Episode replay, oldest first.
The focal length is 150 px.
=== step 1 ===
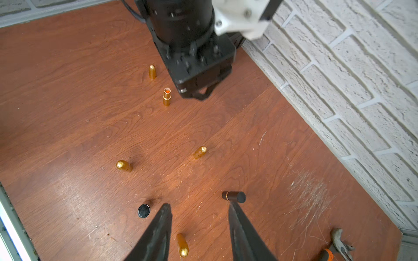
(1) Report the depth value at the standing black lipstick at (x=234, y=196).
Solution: Around 30.0 cm.
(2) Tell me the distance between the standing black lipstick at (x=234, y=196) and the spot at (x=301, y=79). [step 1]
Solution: Around 42.6 cm.
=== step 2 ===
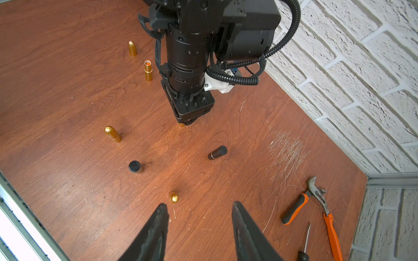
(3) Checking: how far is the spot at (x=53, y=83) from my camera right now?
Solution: Around 34.0 cm.
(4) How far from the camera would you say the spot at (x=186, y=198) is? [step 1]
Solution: Around 33.7 cm.
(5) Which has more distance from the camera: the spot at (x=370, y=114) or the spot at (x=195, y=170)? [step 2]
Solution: The spot at (x=370, y=114).
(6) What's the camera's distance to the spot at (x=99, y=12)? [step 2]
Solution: Around 42.8 cm.
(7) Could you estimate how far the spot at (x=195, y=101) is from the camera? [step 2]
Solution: Around 24.4 cm.
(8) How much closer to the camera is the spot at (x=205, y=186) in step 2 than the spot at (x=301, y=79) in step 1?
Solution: 11.4 cm.
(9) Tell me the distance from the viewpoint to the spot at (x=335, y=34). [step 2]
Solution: Around 39.5 cm.
